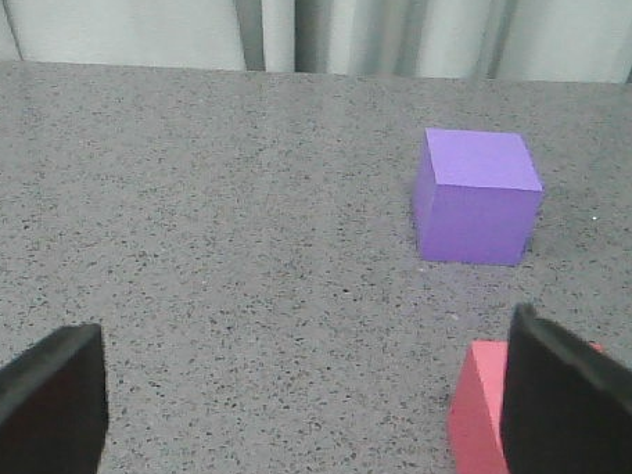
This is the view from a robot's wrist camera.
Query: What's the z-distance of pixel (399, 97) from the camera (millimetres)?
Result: Roughly 581 millimetres.
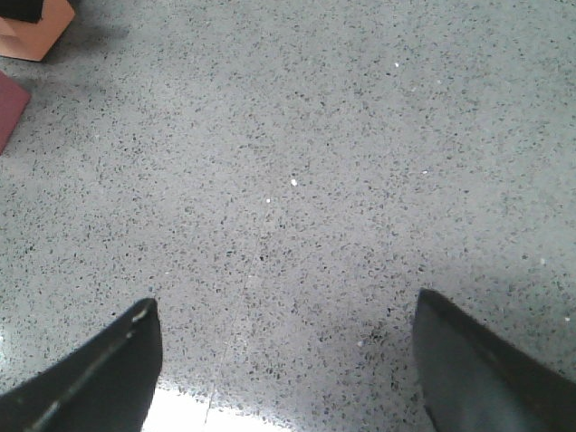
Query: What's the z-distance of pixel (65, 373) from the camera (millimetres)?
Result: Roughly 79 millimetres.
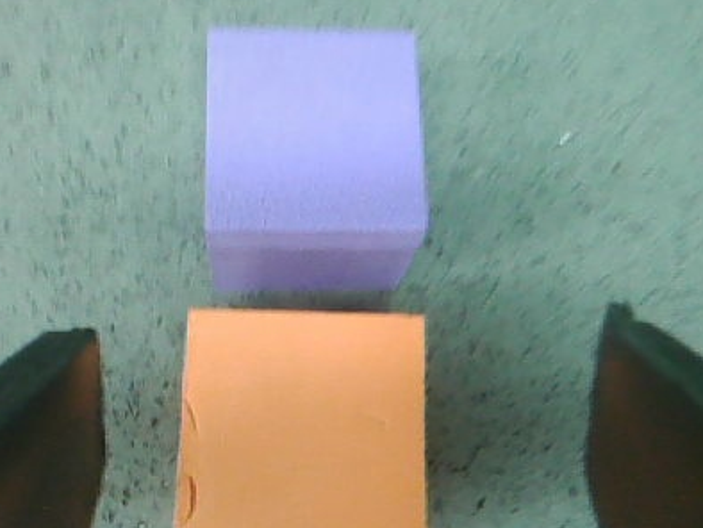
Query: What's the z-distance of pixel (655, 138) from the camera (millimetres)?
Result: Roughly 318 millimetres.
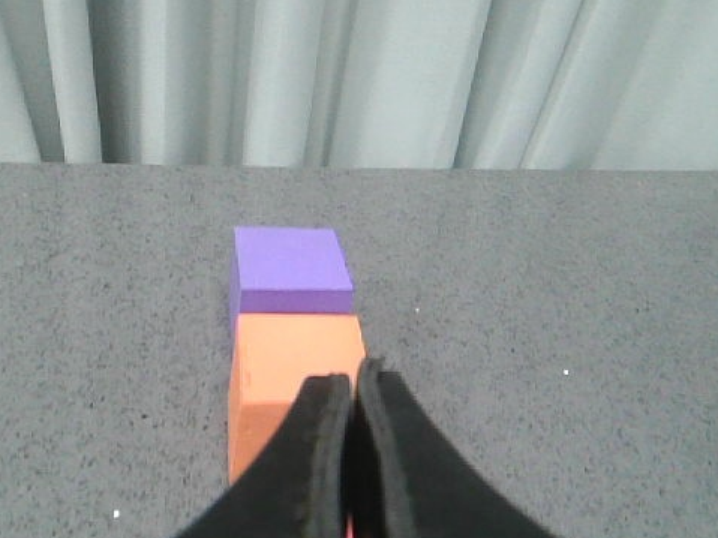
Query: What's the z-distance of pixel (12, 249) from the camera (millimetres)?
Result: Roughly 474 millimetres.
